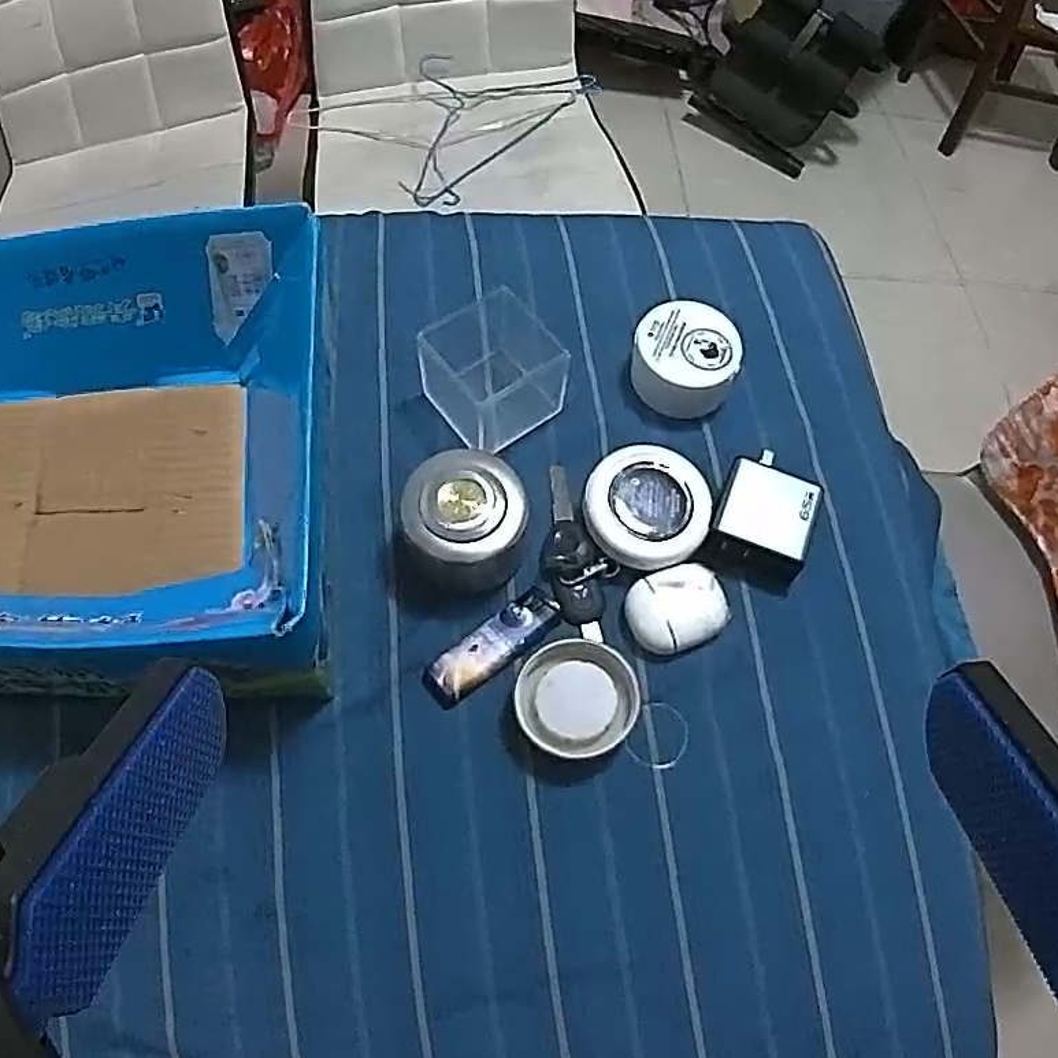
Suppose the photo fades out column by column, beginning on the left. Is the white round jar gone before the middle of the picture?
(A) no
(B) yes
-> (A)
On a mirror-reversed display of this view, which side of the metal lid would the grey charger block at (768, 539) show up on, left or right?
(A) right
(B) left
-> (B)
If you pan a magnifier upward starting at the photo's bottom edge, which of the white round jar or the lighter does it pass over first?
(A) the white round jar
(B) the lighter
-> (B)
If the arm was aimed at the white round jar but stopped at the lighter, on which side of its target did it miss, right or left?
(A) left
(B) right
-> (A)
